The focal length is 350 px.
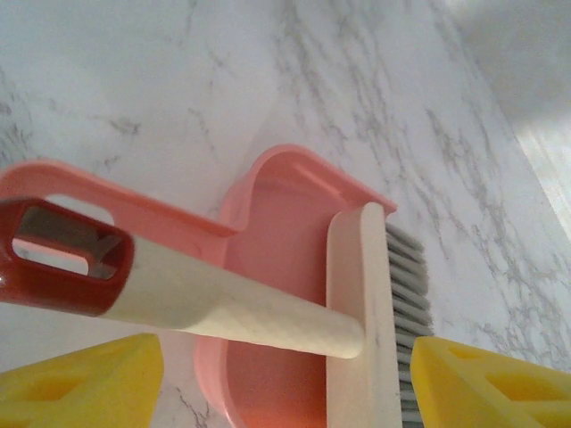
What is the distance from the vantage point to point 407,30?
34.4 cm

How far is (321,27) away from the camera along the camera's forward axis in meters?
0.27

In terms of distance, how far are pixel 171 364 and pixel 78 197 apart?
0.08 metres

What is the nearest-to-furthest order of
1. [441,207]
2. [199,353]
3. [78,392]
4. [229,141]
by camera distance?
1. [78,392]
2. [199,353]
3. [229,141]
4. [441,207]

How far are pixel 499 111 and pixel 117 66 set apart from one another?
17.28 inches

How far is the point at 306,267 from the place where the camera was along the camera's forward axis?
201 mm

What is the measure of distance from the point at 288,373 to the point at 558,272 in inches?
16.01

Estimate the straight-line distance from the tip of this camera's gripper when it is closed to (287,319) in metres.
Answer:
0.03

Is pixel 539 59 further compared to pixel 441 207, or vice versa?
pixel 539 59

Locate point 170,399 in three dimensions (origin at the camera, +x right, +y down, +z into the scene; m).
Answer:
(-0.048, 0.076, 0.146)

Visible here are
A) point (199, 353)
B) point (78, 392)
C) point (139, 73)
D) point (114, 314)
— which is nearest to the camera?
point (78, 392)

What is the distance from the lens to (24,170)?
96 millimetres

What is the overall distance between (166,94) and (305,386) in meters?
0.17

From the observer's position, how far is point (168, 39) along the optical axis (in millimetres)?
186

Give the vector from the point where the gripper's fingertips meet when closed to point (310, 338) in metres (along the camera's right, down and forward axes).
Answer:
(0.009, 0.011, 0.043)

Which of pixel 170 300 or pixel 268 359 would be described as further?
pixel 268 359

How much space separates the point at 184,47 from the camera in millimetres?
191

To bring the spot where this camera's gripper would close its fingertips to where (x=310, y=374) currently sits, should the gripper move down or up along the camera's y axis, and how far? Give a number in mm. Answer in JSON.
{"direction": "down", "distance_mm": 48}

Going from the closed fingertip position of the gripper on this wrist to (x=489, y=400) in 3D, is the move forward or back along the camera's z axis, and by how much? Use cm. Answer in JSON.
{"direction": "back", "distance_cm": 3.3}

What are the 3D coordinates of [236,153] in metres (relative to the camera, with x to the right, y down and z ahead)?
(-0.027, -0.035, 0.194)

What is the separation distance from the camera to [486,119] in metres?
0.40

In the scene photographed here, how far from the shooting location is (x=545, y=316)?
14.52 inches

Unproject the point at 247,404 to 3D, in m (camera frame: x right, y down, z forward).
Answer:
(-0.017, 0.087, 0.161)

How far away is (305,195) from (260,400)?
0.11m

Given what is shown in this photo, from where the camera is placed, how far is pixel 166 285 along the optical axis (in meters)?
0.09

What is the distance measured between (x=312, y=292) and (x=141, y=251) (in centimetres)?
12.6

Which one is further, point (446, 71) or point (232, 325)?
point (446, 71)
